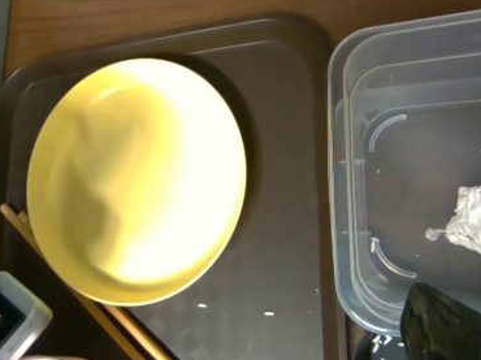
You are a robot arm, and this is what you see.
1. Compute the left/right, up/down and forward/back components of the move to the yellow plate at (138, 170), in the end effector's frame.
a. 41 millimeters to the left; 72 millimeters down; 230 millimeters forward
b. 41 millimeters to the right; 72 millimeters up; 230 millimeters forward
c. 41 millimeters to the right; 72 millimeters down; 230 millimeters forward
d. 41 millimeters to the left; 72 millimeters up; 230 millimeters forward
a
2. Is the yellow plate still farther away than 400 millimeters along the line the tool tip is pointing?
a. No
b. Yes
a
